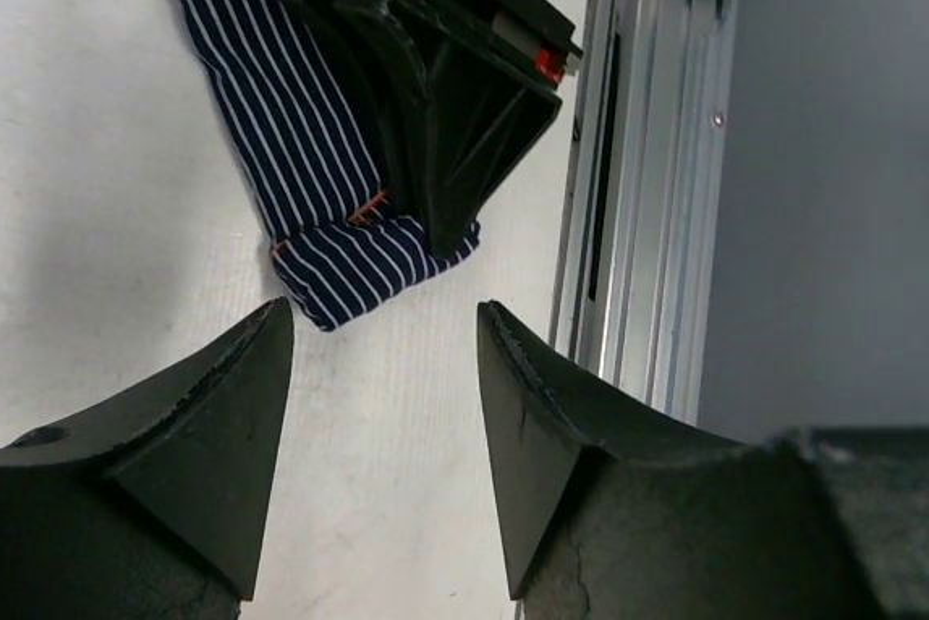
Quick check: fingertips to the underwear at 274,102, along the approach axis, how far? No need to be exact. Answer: Approximately 13 cm
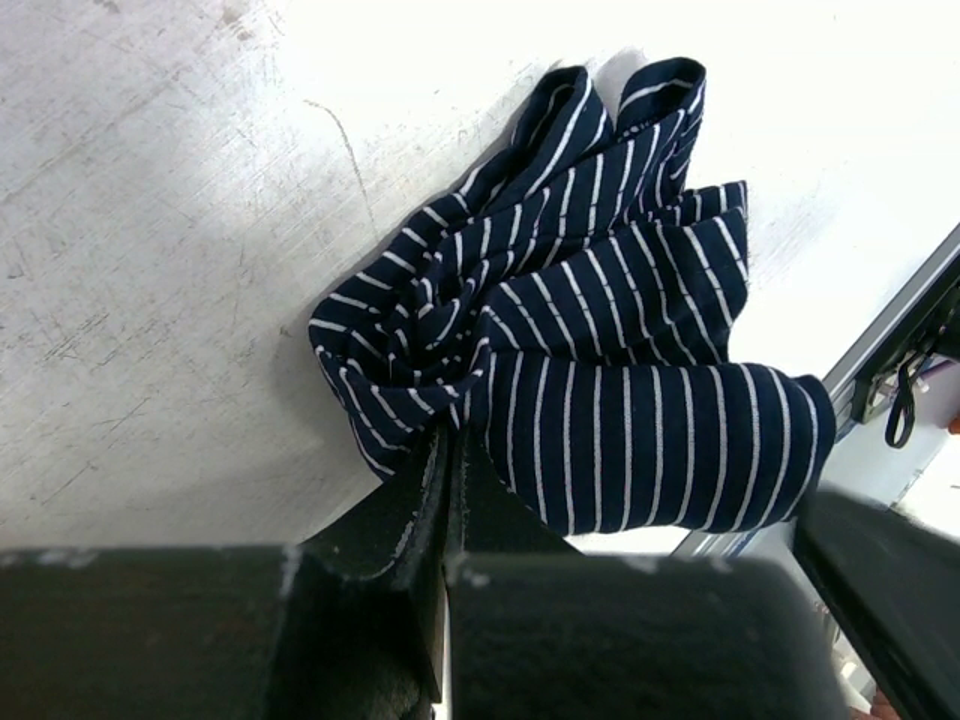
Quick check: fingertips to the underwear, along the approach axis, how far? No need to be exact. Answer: Approximately 2 cm
